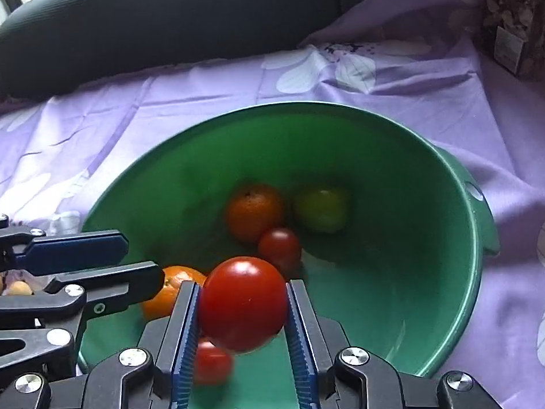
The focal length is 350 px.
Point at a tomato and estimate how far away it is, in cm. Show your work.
Pixel: (242, 298)
Edge pixels: (198, 304), (287, 304)
Span in pixels = 287 - 198 = 89 px
Physical span: about 2.8 cm
Distance from the camera = focal length * physical span / span in pixels = 350 * 2.8 / 89 = 11.0 cm
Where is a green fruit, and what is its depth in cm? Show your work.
Pixel: (322, 211)
Edge pixels: (294, 210), (348, 210)
Span in pixels = 348 - 294 = 54 px
Physical span: about 3.5 cm
Distance from the camera = focal length * physical span / span in pixels = 350 * 3.5 / 54 = 22.7 cm
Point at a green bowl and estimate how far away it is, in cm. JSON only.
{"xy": [398, 276], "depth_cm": 18.7}
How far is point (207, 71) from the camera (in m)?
0.474
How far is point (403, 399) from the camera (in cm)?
6.2
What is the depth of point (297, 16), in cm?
47.6
